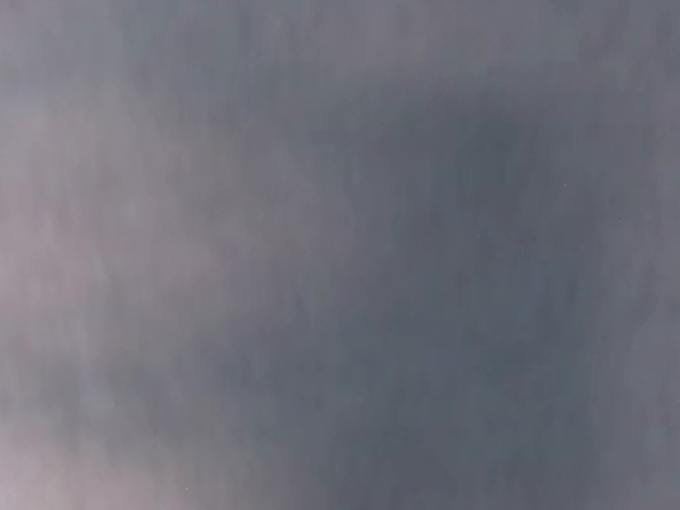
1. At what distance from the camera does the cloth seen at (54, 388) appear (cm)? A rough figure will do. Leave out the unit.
9
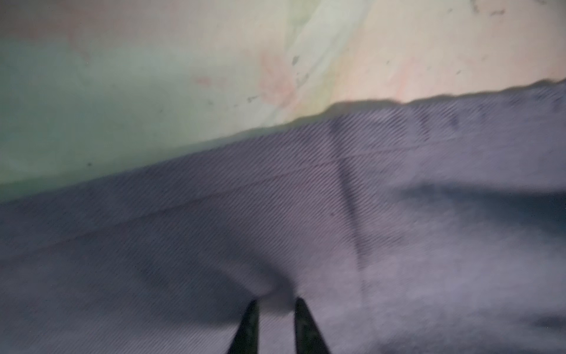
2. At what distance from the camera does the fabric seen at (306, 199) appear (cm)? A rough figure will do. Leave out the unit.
9
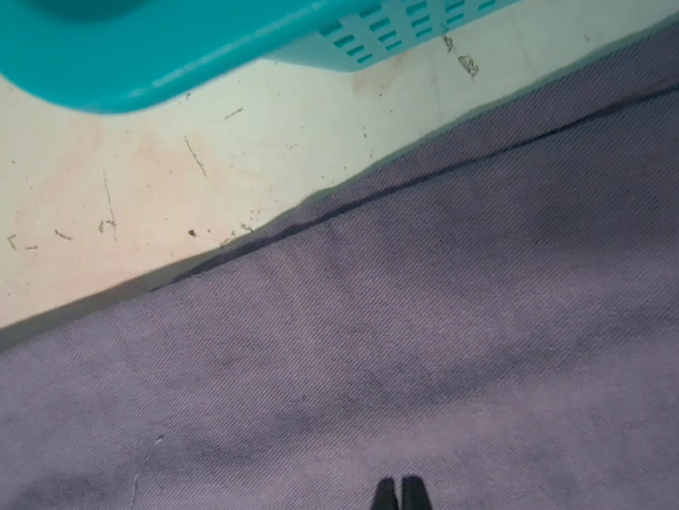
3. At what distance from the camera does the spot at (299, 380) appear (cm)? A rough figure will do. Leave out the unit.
18
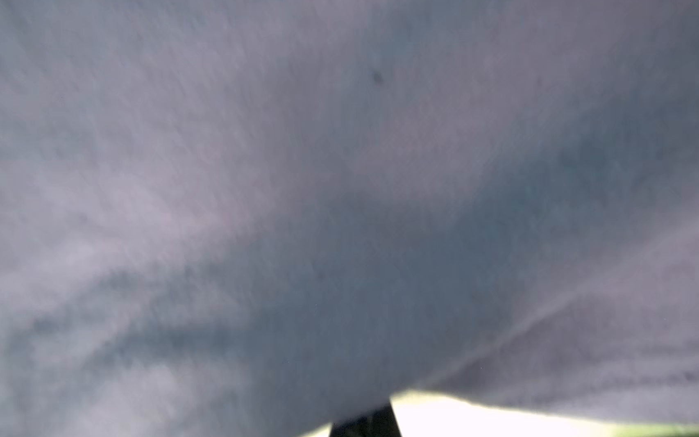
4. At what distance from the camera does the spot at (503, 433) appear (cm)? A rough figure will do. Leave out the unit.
9
